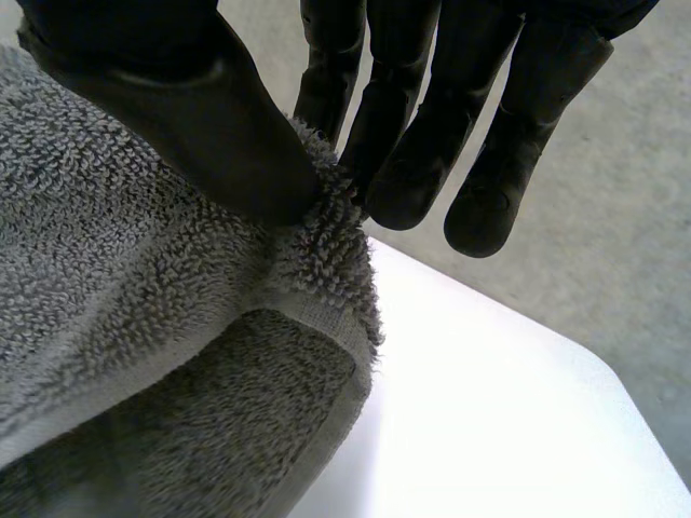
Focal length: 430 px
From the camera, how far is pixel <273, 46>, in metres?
0.59m.
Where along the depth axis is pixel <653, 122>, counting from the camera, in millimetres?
513mm.
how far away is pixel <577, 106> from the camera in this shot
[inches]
21in.
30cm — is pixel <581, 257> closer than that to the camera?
No.
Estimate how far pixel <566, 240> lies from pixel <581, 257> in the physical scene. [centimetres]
3cm.
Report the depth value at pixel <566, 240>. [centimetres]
58cm.
